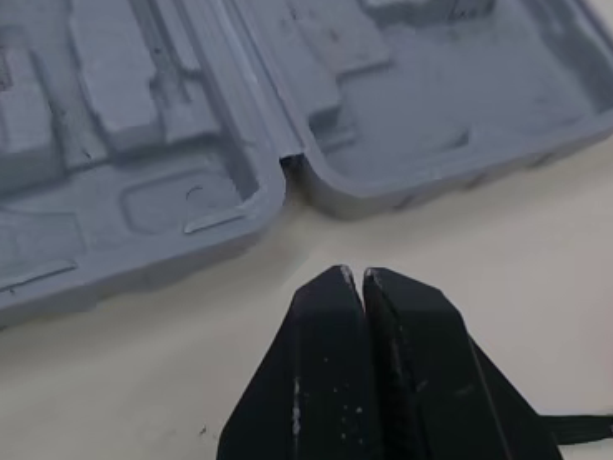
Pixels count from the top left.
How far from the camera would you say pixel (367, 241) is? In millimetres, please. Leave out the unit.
191
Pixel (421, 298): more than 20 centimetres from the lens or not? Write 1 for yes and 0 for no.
0
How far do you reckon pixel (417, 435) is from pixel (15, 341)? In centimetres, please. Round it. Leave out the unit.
13
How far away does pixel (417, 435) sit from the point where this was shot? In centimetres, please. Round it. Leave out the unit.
6
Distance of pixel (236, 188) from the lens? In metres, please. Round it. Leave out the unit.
0.19
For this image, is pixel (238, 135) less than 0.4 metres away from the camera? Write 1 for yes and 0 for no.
1
